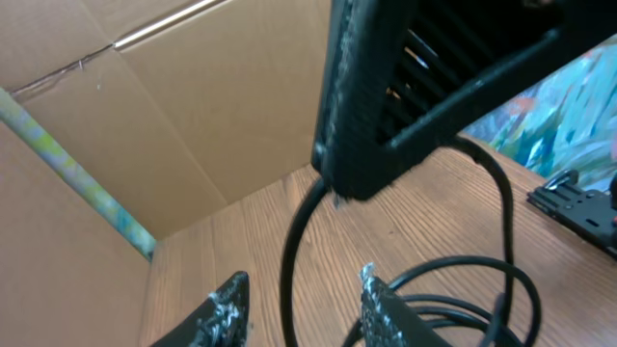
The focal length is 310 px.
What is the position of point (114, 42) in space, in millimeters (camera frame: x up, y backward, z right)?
(248, -585, -369)

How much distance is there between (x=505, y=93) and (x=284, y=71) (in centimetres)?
67.1

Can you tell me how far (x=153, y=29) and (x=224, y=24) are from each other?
132mm

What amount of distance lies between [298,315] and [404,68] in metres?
0.521

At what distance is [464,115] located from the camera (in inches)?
3.09

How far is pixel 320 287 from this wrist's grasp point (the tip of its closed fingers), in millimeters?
482

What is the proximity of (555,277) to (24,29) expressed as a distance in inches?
36.42

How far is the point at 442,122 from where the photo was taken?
0.258ft

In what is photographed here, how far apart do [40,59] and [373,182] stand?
2.406 ft

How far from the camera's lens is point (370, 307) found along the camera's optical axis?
0.256 feet

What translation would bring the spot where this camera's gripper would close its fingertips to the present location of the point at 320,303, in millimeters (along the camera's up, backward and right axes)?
(-183, -430, 19)

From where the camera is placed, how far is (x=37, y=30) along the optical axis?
0.545m

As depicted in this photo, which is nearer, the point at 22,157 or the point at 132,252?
the point at 22,157

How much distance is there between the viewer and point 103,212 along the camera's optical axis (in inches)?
27.95

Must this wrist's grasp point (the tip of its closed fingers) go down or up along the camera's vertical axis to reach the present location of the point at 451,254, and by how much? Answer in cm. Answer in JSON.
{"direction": "down", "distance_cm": 9.7}

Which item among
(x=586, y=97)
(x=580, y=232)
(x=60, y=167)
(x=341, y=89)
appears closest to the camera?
(x=341, y=89)

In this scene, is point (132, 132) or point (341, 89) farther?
point (132, 132)

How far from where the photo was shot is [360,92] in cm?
7.2

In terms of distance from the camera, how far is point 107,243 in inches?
26.18

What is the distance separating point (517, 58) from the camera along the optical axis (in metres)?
0.074

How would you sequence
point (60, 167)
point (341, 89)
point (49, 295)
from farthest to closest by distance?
point (60, 167), point (49, 295), point (341, 89)

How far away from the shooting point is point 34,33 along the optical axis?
54.6cm

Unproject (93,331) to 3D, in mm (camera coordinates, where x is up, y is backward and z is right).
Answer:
(-265, -523, -364)

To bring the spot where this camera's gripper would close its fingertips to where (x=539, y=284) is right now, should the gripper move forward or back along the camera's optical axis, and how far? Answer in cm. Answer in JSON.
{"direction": "forward", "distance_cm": 32.7}

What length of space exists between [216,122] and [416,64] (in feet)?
2.273

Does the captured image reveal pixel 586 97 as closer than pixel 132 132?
No

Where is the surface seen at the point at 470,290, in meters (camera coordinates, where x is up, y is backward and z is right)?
(-0.169, -0.451, 0.234)
